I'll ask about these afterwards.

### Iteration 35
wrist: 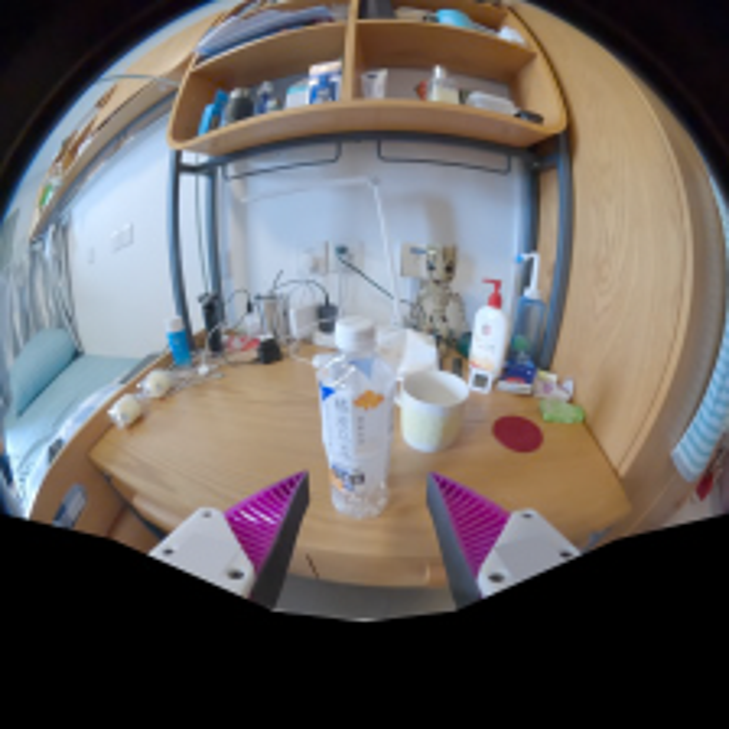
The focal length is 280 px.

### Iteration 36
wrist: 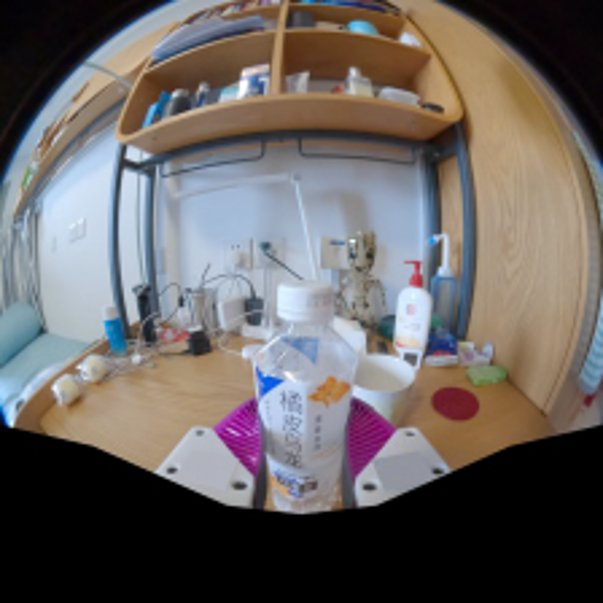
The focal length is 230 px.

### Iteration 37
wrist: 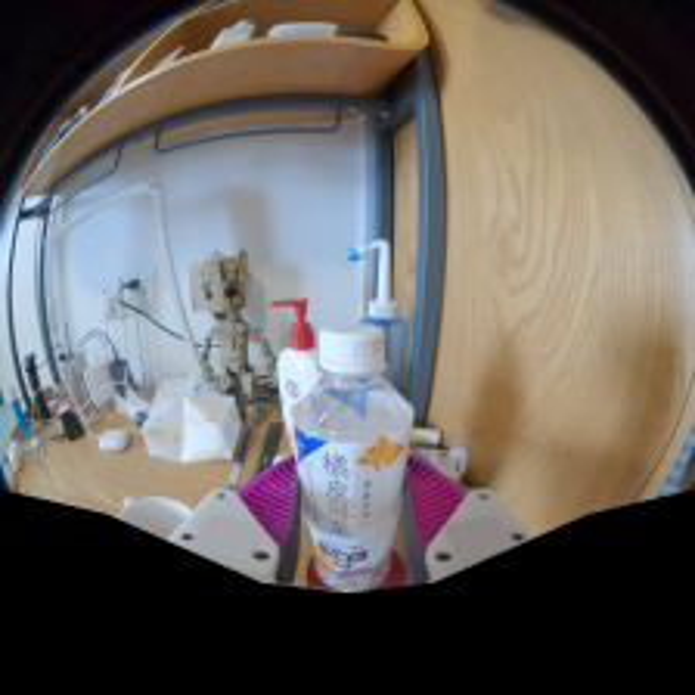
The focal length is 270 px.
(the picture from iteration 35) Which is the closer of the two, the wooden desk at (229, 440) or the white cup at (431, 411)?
white cup
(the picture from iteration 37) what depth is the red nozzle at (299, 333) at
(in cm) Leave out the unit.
27.1
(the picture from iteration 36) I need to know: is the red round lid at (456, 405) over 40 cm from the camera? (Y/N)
N
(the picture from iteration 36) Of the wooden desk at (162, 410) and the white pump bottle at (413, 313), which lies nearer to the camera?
wooden desk
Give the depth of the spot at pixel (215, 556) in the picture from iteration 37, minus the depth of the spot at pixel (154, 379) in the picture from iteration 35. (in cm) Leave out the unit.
-38.7
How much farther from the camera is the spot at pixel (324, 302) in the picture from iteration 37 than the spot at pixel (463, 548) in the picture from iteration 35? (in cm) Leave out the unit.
42.0
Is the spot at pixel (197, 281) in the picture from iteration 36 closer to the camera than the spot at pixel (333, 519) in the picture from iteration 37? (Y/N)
N
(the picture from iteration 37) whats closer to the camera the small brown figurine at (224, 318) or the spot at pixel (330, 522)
spot at pixel (330, 522)
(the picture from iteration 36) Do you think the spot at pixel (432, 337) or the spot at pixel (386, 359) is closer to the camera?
spot at pixel (386, 359)
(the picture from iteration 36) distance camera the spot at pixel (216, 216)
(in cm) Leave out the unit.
60.4
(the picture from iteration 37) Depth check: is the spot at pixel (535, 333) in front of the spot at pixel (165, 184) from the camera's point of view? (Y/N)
Y
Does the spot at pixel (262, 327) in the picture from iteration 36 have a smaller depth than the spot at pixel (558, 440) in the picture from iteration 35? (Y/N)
N
